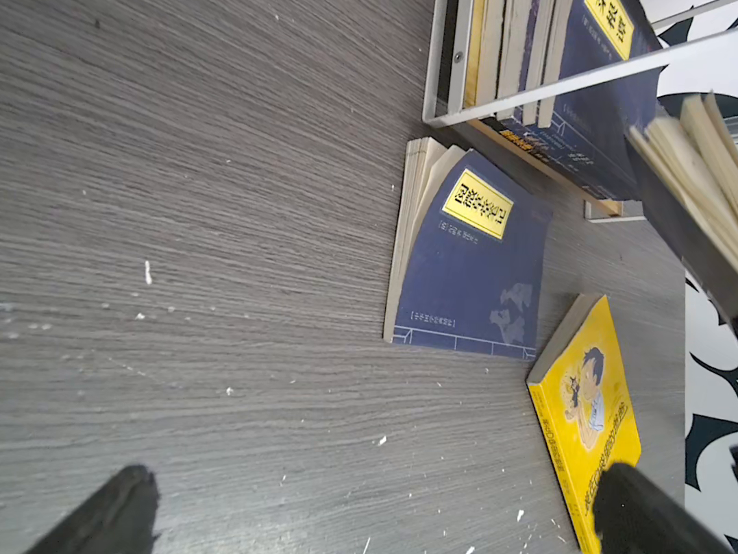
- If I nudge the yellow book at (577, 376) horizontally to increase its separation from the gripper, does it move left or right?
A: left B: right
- B: right
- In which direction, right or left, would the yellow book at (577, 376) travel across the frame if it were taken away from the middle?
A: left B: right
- B: right
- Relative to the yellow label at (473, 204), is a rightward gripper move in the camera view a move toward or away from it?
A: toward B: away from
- A: toward
